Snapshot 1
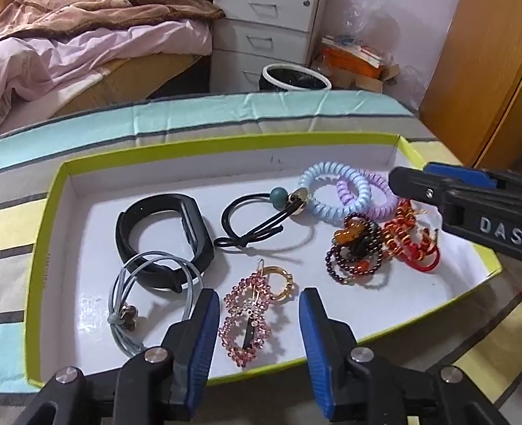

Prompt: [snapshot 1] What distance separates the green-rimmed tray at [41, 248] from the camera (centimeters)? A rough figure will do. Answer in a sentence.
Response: The depth is 14 centimetres.

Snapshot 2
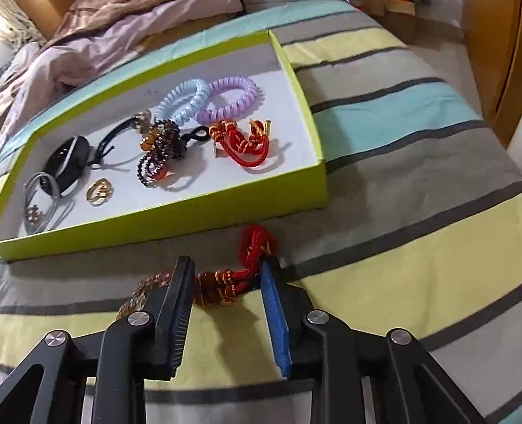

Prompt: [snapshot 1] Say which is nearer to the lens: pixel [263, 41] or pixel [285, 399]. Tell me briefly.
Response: Pixel [285, 399], I think.

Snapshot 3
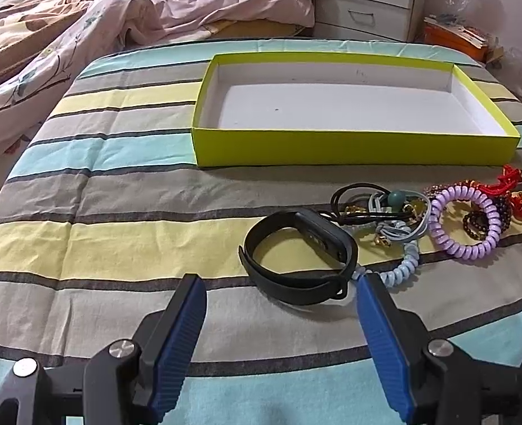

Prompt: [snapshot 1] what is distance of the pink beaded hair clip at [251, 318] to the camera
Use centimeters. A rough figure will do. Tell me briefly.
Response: 15 centimetres or so.

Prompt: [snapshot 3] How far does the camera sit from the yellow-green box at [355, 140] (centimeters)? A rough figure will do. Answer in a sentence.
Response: That's 24 centimetres.

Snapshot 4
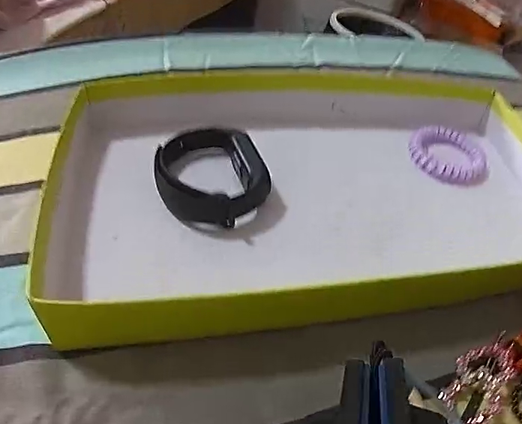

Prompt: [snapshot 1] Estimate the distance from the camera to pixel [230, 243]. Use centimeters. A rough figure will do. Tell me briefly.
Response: 18 centimetres or so.

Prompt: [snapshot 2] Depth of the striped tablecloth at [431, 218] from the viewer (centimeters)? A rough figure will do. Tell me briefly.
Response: 12 centimetres or so.

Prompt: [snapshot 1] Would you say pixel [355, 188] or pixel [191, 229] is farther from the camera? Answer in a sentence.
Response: Pixel [355, 188] is further.

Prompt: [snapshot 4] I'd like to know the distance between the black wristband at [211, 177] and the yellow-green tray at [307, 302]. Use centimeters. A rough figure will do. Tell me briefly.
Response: Best guess: 10 centimetres.

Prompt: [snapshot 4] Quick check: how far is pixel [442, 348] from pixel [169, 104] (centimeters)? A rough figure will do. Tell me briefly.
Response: roughly 20 centimetres

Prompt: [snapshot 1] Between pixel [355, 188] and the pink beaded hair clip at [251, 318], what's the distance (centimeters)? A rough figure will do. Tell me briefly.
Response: About 13 centimetres apart.

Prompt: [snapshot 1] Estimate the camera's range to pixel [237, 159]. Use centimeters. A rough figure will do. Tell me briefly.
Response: Somewhere near 22 centimetres.

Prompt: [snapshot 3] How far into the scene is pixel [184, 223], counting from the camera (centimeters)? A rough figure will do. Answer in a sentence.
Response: It's roughly 22 centimetres from the lens.

